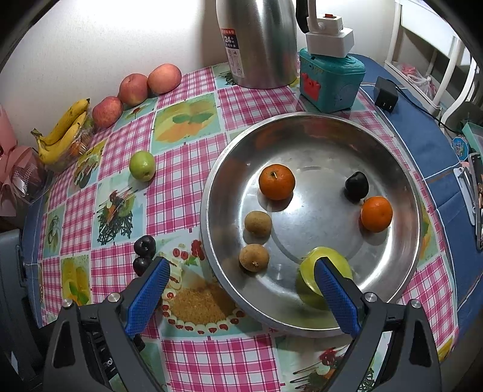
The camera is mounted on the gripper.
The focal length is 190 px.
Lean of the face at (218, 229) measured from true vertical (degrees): 34
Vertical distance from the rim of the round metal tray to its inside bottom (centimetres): 3.2
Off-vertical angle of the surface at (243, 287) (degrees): 28
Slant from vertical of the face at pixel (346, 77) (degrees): 4
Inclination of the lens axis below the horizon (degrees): 64
